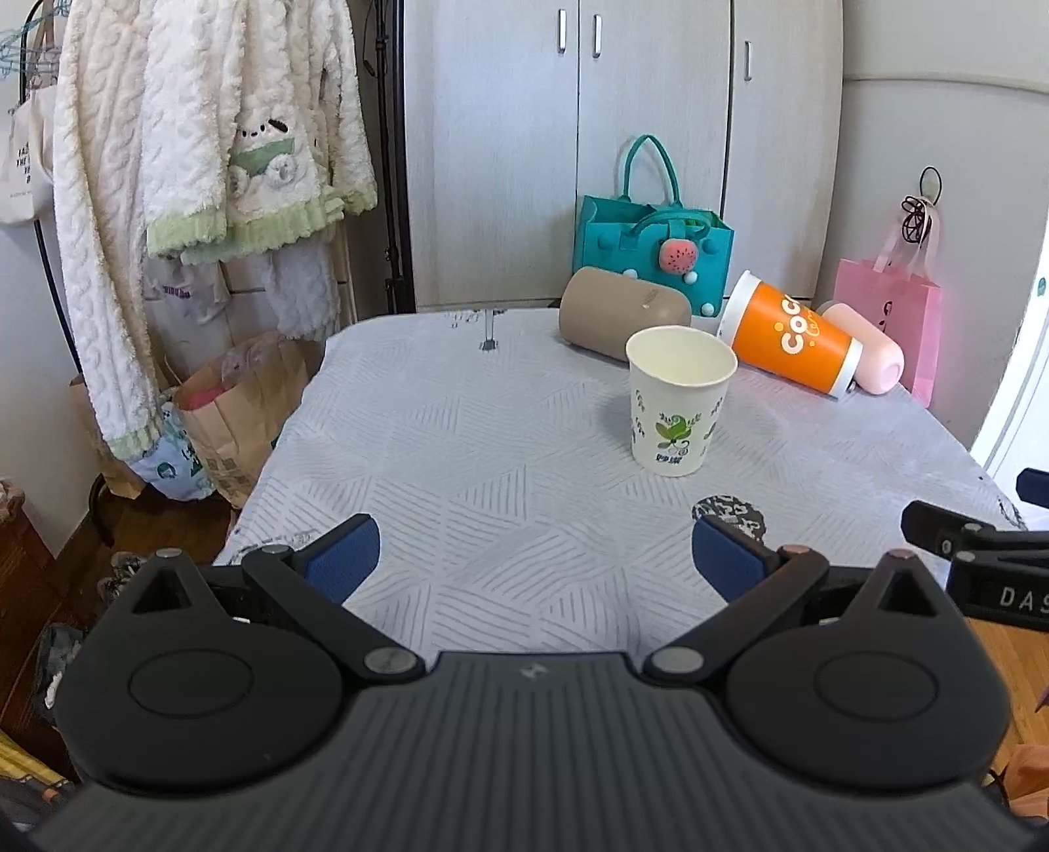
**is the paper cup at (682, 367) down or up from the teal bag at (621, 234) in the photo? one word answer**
down

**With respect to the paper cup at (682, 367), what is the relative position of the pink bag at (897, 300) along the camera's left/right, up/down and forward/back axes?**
66.1 centimeters right / 19.5 centimeters up / 48.2 centimeters forward

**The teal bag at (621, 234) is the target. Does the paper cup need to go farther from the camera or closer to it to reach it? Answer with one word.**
farther

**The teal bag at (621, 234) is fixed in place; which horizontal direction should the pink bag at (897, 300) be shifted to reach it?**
left

